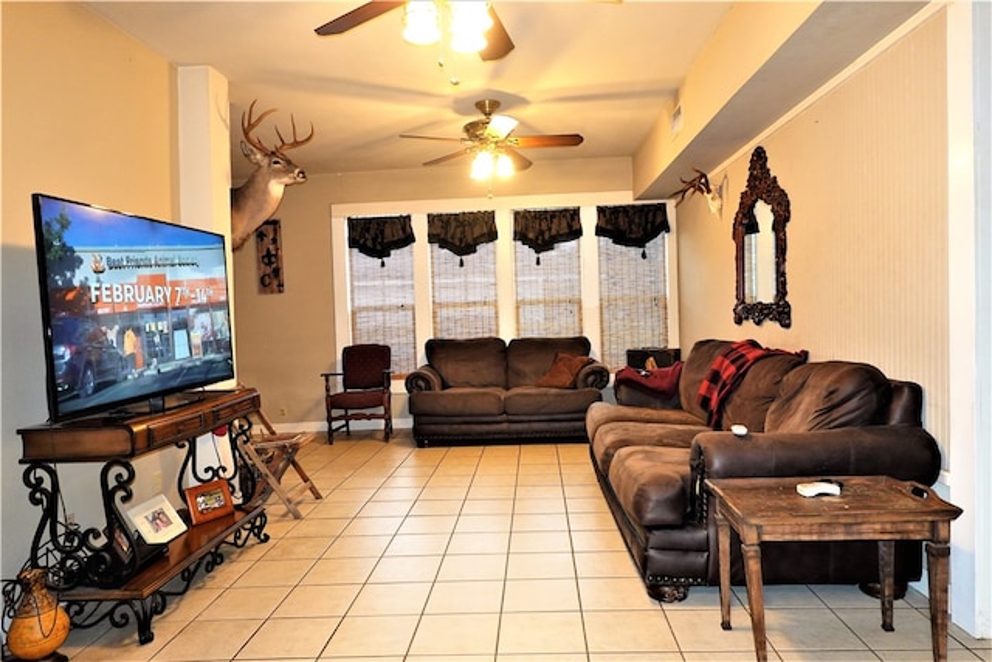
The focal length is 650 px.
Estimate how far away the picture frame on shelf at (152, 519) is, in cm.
291.2
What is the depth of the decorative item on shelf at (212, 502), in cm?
332.8
